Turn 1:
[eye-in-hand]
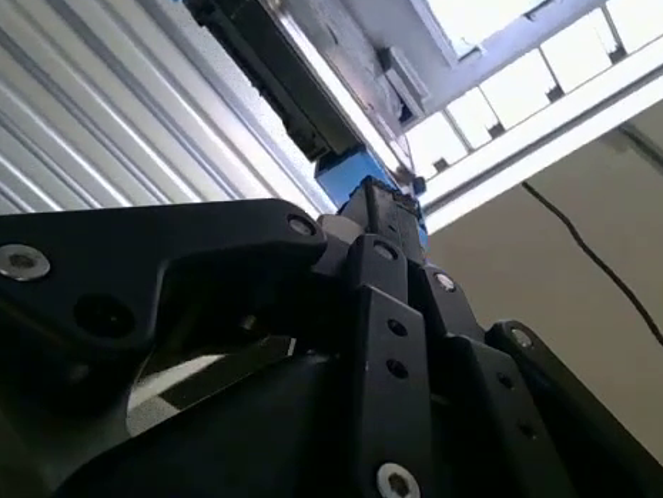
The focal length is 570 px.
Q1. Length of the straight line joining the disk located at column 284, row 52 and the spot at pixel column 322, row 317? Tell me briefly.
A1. Best guess: 8.9 cm.

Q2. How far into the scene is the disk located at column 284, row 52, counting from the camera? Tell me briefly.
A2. Roughly 16.5 cm from the viewpoint.

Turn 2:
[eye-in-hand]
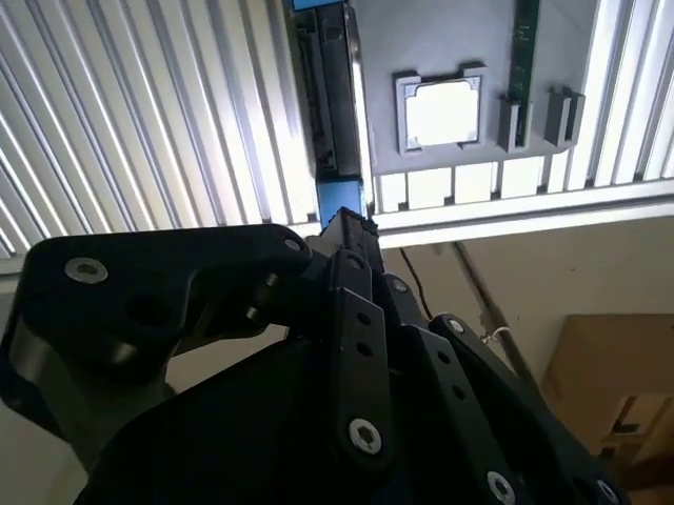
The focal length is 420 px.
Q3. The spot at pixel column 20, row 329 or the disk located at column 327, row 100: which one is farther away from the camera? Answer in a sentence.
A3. The disk located at column 327, row 100 lies farther out.

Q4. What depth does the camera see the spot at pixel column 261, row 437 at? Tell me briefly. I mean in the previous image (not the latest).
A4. 7.3 cm from the camera.

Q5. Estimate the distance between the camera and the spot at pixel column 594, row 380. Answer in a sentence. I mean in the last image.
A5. It's about 124.1 cm away.

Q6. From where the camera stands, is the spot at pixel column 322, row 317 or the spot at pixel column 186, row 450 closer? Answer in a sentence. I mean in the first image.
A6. The spot at pixel column 186, row 450 is the nearer one.

